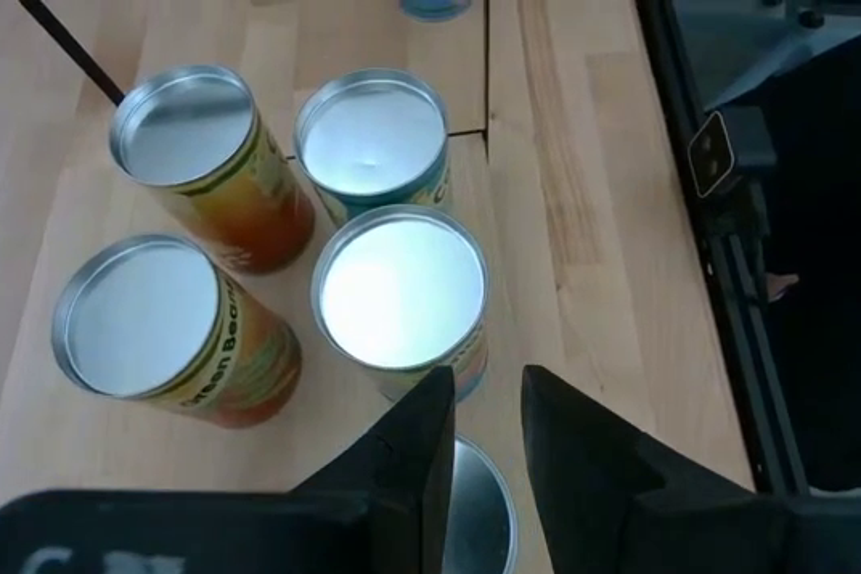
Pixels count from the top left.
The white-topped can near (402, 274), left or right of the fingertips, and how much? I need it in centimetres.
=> left by 2.4 centimetres
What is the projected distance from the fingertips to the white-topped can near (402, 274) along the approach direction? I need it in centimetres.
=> roughly 9.8 centimetres
